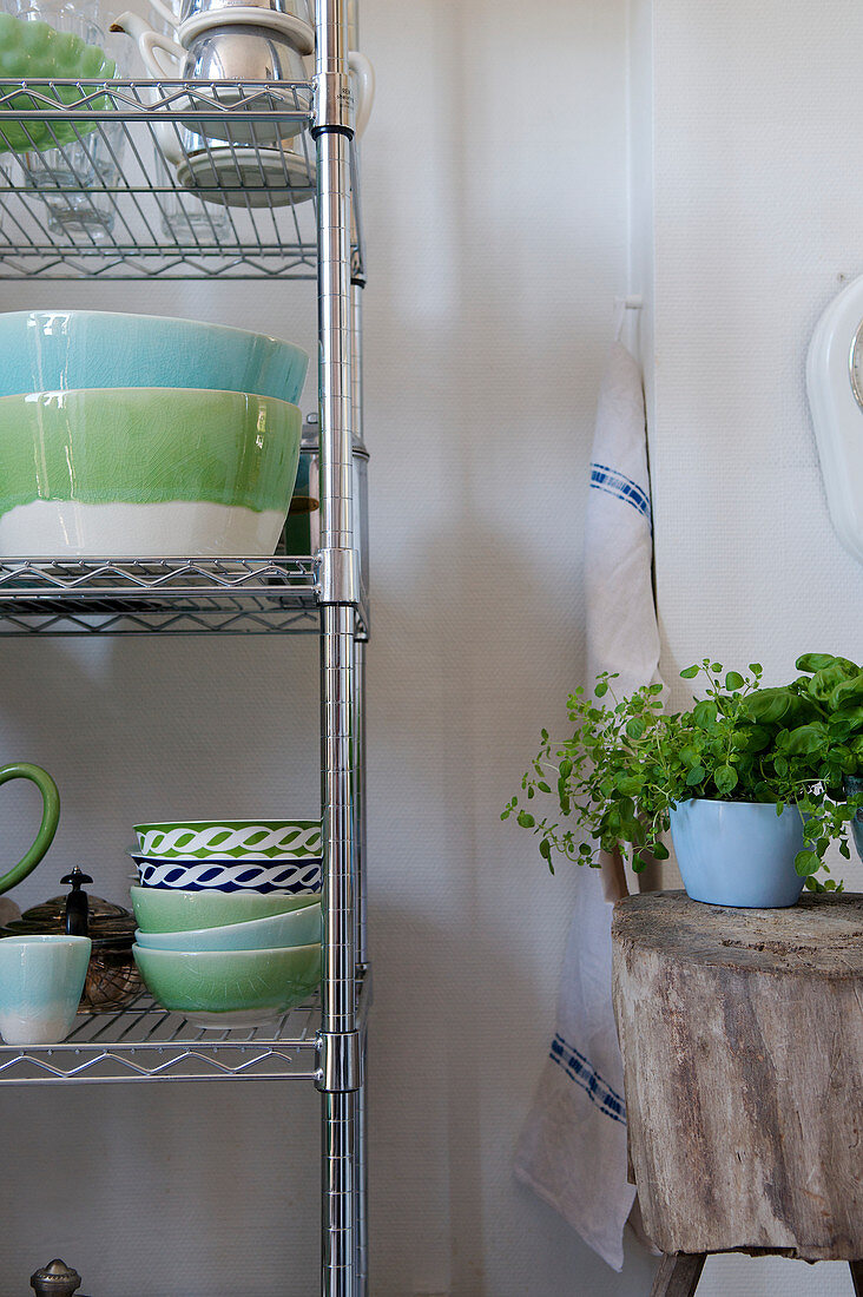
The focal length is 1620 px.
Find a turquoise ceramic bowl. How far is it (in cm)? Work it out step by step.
Pixel: (243, 934)
Endpoints: (139, 945), (320, 926)
Size in pixels = sqrt((320 - 139)^2 + (945 - 926)^2) = 182 px
Physical size: about 13.1 cm
Depth = focal length * physical size / size in pixels = 1620 * 13.1 / 182 = 116.6 cm
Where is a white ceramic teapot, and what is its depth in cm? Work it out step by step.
Pixel: (237, 65)
Endpoints: (111, 28), (373, 96)
Size in pixels = sqrt((373 - 111)^2 + (96 - 28)^2) = 271 px
Physical size: about 20.6 cm
Depth = focal length * physical size / size in pixels = 1620 * 20.6 / 271 = 123.1 cm
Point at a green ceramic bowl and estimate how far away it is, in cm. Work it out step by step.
Pixel: (230, 982)
Endpoints: (145, 982), (320, 981)
Size in pixels = sqrt((320 - 145)^2 + (982 - 981)^2) = 175 px
Physical size: about 12.6 cm
Depth = focal length * physical size / size in pixels = 1620 * 12.6 / 175 = 116.6 cm
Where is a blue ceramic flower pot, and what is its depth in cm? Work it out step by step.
Pixel: (738, 853)
Endpoints: (671, 829), (802, 880)
Size in pixels = sqrt((802 - 671)^2 + (880 - 829)^2) = 141 px
Physical size: about 10.4 cm
Depth = focal length * physical size / size in pixels = 1620 * 10.4 / 141 = 119.5 cm
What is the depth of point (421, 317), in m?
1.602
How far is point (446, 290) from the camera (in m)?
1.605
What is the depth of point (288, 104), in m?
1.213
